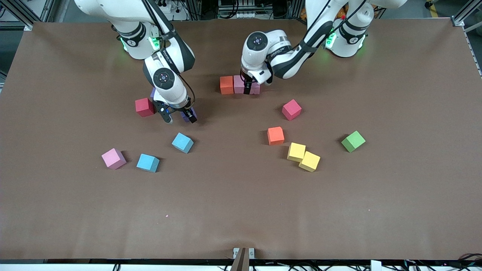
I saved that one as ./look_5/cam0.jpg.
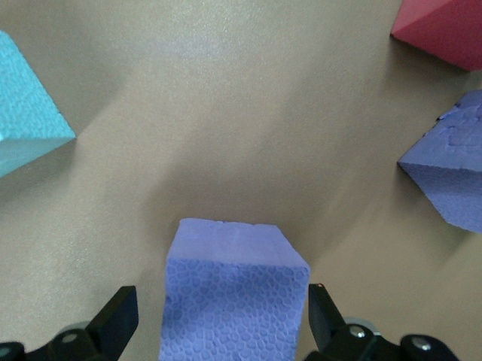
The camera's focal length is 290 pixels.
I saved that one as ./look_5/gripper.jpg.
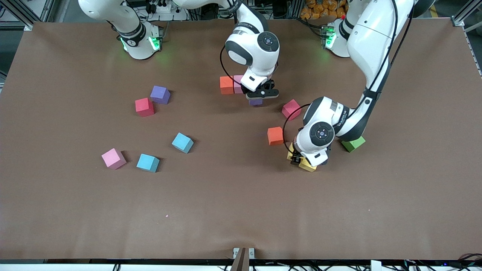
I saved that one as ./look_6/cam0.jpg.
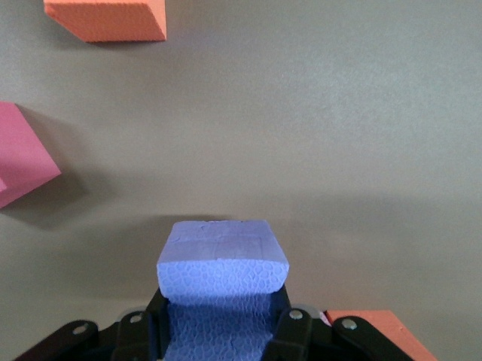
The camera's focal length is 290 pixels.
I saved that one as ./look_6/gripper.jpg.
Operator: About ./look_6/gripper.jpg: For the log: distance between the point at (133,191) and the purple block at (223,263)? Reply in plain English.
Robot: The actual distance between the point at (133,191) and the purple block at (223,263) is close to 13.1 cm.
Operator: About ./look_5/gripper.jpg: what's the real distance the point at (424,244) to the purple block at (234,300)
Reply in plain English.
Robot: The Euclidean distance from the point at (424,244) to the purple block at (234,300) measures 14.5 cm.
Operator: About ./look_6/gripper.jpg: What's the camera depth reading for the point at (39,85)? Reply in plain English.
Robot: Seen from the camera, the point at (39,85) lies at a depth of 21.2 cm.
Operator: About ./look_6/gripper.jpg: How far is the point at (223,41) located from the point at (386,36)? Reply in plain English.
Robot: The real-world distance between the point at (223,41) and the point at (386,36) is approximately 12.7 cm.
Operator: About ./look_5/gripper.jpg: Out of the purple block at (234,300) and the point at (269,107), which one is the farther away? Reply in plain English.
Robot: Ranking the purple block at (234,300) and the point at (269,107) by depth, the farther comes out as the point at (269,107).
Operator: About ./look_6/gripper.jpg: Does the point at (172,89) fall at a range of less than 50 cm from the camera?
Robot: yep
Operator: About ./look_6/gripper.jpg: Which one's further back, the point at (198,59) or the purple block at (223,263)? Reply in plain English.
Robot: When the point at (198,59) and the purple block at (223,263) are compared by camera distance, the farther is the point at (198,59).
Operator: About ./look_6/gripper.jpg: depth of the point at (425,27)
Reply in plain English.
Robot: Measured from the camera, the point at (425,27) is 22.6 cm away.
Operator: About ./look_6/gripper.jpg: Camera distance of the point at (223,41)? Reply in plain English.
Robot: The point at (223,41) appears at a camera distance of 21.7 cm.
